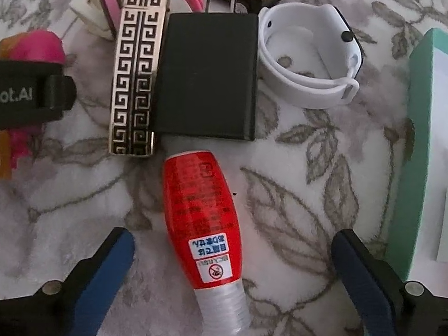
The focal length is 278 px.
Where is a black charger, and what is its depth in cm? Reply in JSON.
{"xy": [209, 76], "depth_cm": 10.0}
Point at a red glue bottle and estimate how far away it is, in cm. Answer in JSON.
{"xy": [203, 210], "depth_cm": 10.0}
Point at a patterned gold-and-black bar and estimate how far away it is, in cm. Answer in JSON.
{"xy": [137, 70], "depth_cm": 10.7}
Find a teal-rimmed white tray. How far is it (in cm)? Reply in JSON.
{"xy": [424, 87], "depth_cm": 11.2}
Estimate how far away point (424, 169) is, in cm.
9.4
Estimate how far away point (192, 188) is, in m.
0.102
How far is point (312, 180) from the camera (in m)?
0.123
